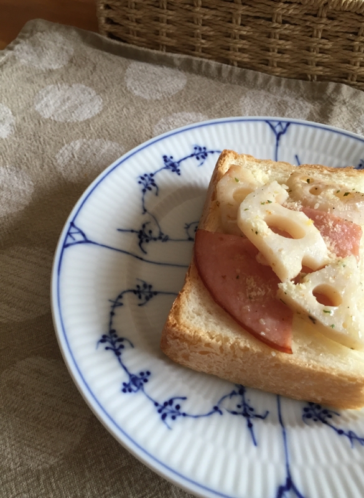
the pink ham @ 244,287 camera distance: 28.0cm
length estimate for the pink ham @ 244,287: 6.7cm
